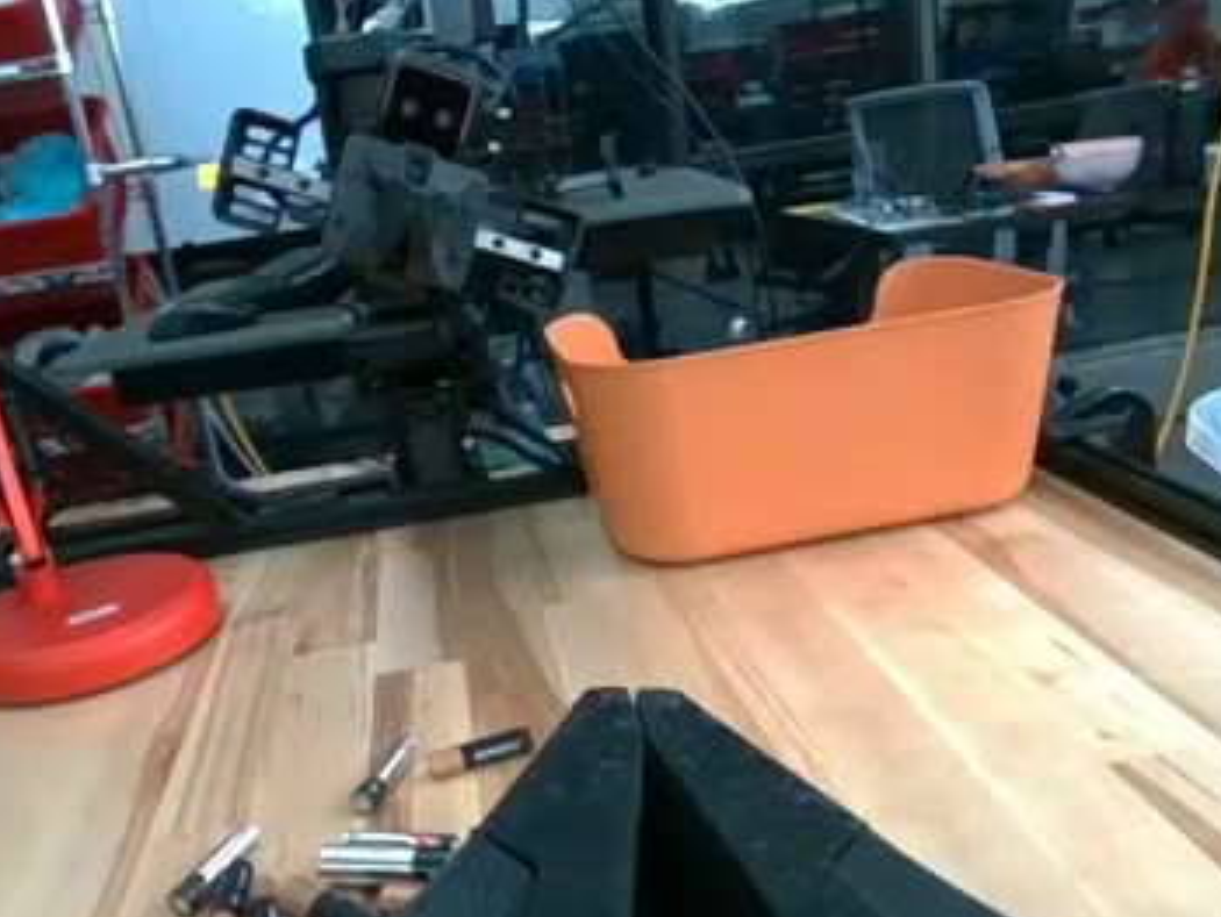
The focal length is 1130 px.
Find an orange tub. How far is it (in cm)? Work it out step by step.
Pixel: (852, 430)
Edges: (584, 446), (1045, 370)
Size in pixels = sqrt((1045 - 584)^2 + (446 - 370)^2) = 467 px
Physical size ≈ 24.4 cm
Distance = focal length * physical size / size in pixels = 1130 * 24.4 / 467 = 59.0 cm
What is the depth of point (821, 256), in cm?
274.5
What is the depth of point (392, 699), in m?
0.52
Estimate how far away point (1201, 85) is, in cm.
238.8
